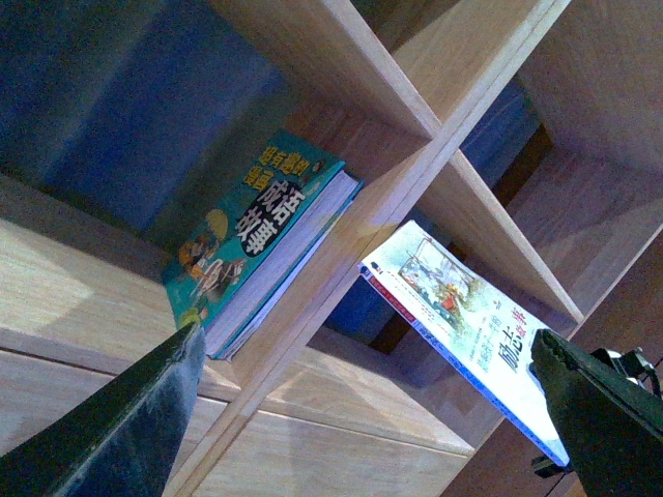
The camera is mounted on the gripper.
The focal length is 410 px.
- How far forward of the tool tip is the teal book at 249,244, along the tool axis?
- 30.9 centimeters
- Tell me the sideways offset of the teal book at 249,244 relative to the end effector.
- 9.5 centimeters to the left
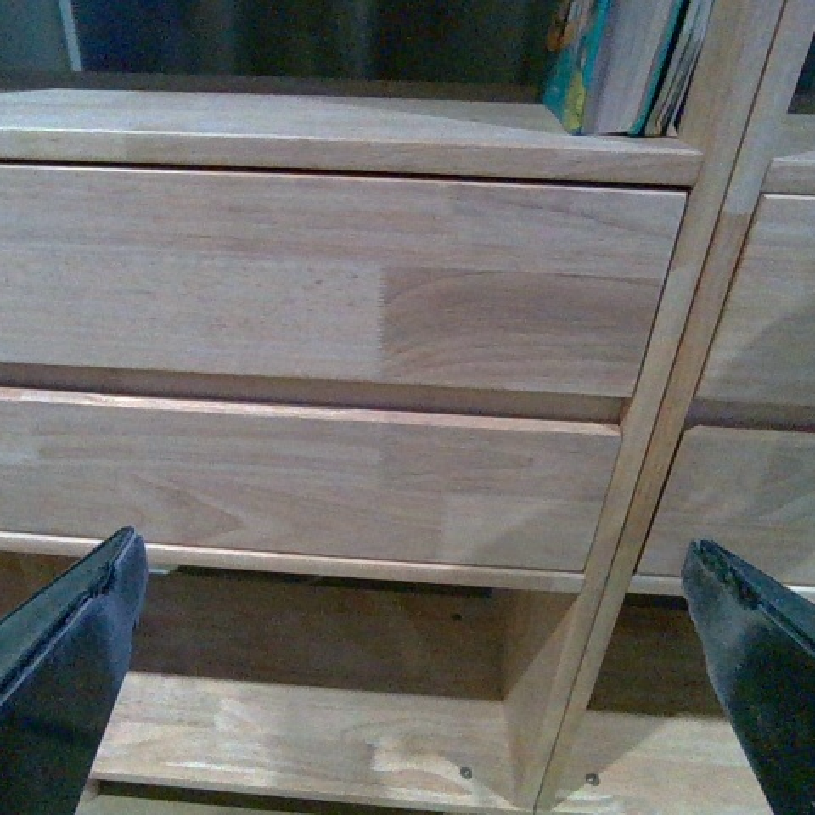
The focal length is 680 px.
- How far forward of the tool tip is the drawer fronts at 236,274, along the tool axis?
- 31.4 centimeters
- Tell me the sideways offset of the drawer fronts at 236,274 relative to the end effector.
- 7.7 centimeters to the left
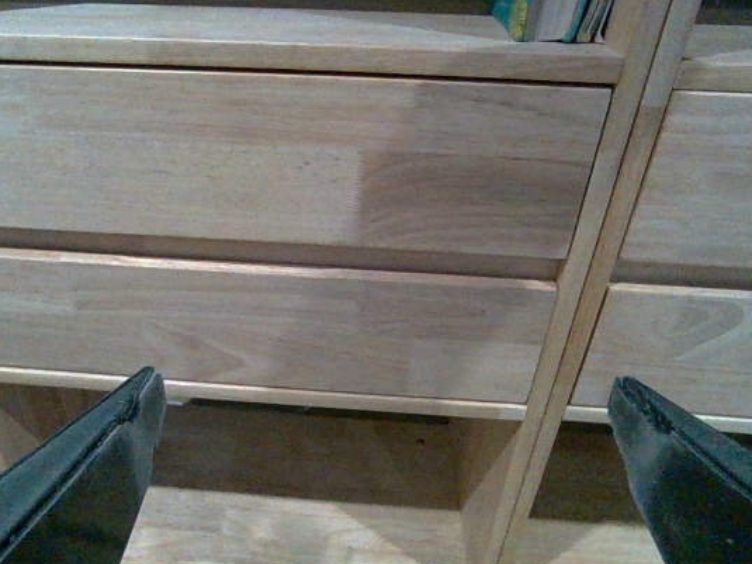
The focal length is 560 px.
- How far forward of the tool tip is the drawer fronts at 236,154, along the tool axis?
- 31.4 centimeters
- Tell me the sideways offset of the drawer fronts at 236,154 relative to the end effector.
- 7.9 centimeters to the left
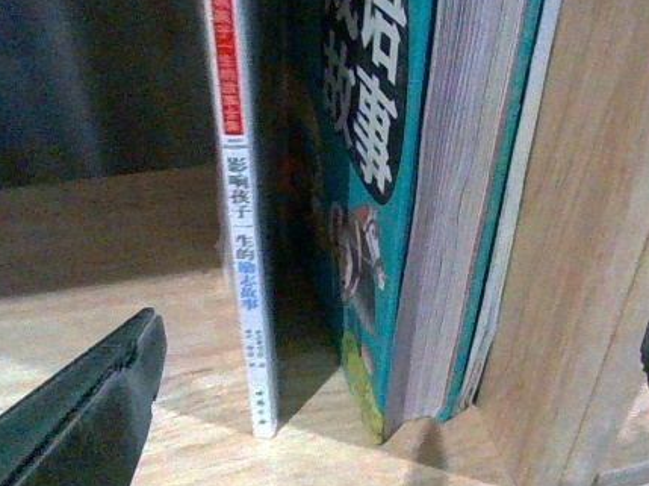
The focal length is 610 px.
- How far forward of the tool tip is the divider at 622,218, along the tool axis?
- 6.6 centimeters
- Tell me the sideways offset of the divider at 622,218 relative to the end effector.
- 6.8 centimeters to the right
